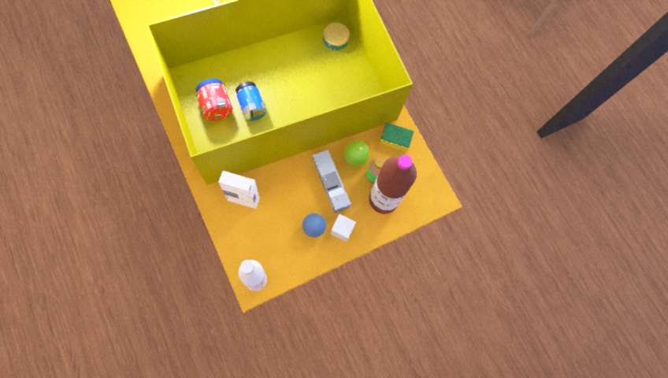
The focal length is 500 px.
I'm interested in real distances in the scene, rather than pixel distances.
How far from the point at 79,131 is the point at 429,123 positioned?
1.75m

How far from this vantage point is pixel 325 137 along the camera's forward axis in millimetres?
1432

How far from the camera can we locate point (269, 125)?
1.49 meters

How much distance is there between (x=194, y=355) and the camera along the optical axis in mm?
2164

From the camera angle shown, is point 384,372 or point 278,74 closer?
point 278,74

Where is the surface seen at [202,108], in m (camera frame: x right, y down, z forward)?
(-0.377, -0.230, 1.426)

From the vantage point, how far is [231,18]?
55.86 inches

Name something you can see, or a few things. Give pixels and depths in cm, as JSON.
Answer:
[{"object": "ball", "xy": [313, 225], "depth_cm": 134.1}, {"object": "block", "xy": [343, 227], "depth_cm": 136.0}, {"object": "bottle", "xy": [392, 183], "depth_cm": 120.3}, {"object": "sponge", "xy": [396, 137], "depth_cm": 146.7}]

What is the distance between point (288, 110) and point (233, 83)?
0.19 m

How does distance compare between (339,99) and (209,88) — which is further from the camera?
(339,99)

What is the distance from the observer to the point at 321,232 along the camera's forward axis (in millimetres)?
1357

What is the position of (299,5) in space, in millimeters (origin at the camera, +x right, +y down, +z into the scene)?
(-102, -544, 1484)

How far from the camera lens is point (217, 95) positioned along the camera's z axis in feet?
4.64

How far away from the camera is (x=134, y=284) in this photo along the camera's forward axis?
7.342ft

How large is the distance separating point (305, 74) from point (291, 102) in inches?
4.19

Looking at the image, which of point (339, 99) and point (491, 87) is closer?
point (339, 99)

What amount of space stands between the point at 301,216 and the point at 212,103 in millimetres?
406

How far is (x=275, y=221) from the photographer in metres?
1.40
